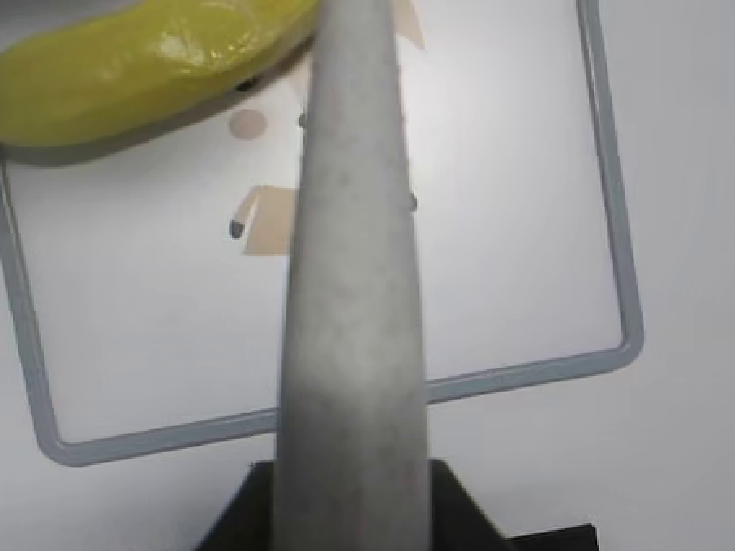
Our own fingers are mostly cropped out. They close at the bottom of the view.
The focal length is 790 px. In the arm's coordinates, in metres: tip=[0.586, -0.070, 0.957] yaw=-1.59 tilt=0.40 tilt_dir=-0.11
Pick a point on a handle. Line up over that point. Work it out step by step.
Handle: at (349, 326)
Spot straight below the gripper: (352, 526)
Error right in the image ≈ -0.002 m
Error up in the image ≈ 0.030 m
Image right, in the arm's axes = (cos(yaw), sin(yaw)) = (cos(-1.59), sin(-1.59)) = (-0.019, -1.000)
Image up, in the arm's axes = (-sin(yaw), cos(yaw)) = (1.000, -0.019)
Move = error right * image right + error up * image up = -0.002 * (-0.019, -1.000) + 0.030 * (1.000, -0.019) = (0.030, 0.001) m
Goal = tip + move = (0.586, -0.070) + (0.030, 0.001) = (0.616, -0.069) m
Length of the move = sqrt(0.030^2 + 0.001^2) = 0.030 m
Lined up before the move (within 0.02 m)? 0.030 >= 0.02, so no
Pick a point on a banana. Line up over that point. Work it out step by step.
Banana: at (130, 64)
Spot straight below the gripper: (352, 526)
Error right in the image ≈ -0.060 m
Error up in the image ≈ 0.113 m
Image right, in the arm's axes = (cos(yaw), sin(yaw)) = (cos(-1.59), sin(-1.59)) = (-0.019, -1.000)
Image up, in the arm's axes = (-sin(yaw), cos(yaw)) = (1.000, -0.019)
Move = error right * image right + error up * image up = -0.060 * (-0.019, -1.000) + 0.113 * (1.000, -0.019) = (0.114, 0.058) m
Goal = tip + move = (0.586, -0.070) + (0.114, 0.058) = (0.700, -0.012) m
Length of the move = sqrt(0.114^2 + 0.058^2) = 0.128 m
Lined up before the move (within 0.02 m)? 0.128 >= 0.02, so no
